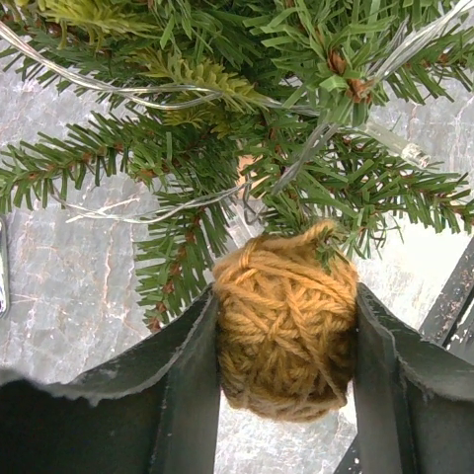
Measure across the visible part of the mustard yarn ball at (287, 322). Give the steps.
Physical span ≈ 5.6 cm
Endpoints: (282, 235), (294, 422)
Span in the image = sqrt((294 - 282)^2 + (422 - 235)^2) = 187 px
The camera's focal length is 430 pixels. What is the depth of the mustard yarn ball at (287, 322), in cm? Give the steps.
Distance = focal length * physical span / span in the image = 430 * 5.6 / 187 = 12.9 cm
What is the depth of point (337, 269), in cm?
13.0
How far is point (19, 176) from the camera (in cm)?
16.7
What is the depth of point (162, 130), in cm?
15.2
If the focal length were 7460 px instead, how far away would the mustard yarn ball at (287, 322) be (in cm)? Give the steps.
Distance = focal length * physical span / span in the image = 7460 * 5.6 / 187 = 223.4 cm
